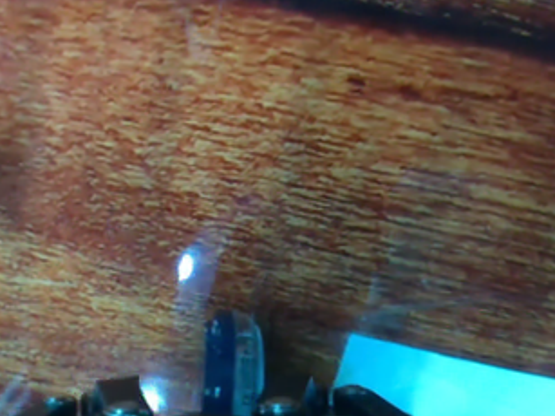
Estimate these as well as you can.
The distance from the camera to the point at (366, 342) comes out to 26.6 centimetres.
Measured from the camera, the point at (335, 49) is 22.0 centimetres away.
Seen from the camera, the point at (127, 198) lies at a depth of 24.5 centimetres.
The distance from the camera to the point at (364, 268) is 25.3 centimetres.
In camera coordinates, the point at (266, 56) has a depth of 22.2 centimetres.
